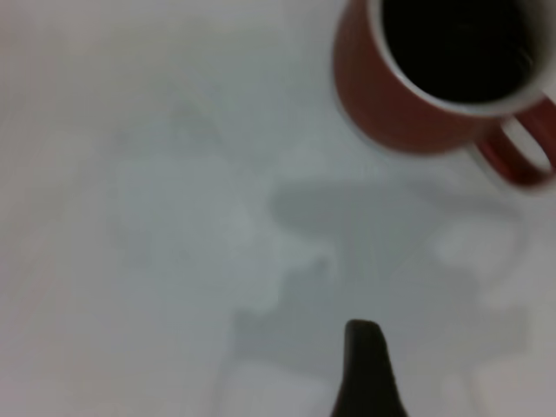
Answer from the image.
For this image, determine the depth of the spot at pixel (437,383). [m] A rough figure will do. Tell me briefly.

About 0.30 meters from the camera.

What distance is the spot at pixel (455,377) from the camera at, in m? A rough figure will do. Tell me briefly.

0.30 meters from the camera.

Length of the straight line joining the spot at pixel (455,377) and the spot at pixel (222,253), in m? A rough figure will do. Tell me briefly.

Looks like 0.15 meters.

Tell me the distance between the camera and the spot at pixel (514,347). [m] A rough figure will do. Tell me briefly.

Approximately 0.31 meters.

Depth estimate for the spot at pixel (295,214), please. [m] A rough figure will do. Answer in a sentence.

The spot at pixel (295,214) sits about 0.30 meters away.

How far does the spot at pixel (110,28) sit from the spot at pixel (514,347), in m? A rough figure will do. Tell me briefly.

Approximately 0.29 meters.

